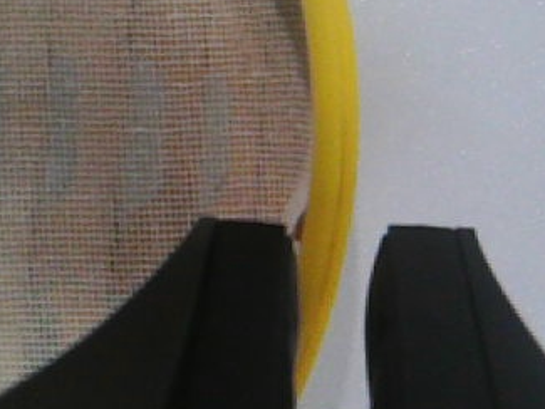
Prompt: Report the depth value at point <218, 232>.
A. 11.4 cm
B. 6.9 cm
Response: A.

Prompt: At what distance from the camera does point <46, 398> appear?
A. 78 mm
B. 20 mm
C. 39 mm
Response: A.

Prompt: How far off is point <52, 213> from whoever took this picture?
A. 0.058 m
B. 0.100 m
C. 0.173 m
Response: C.

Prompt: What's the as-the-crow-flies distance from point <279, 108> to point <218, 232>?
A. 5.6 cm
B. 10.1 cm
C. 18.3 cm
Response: A.

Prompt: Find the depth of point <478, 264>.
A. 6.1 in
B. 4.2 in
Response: B.

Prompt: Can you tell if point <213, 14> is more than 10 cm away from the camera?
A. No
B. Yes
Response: B.

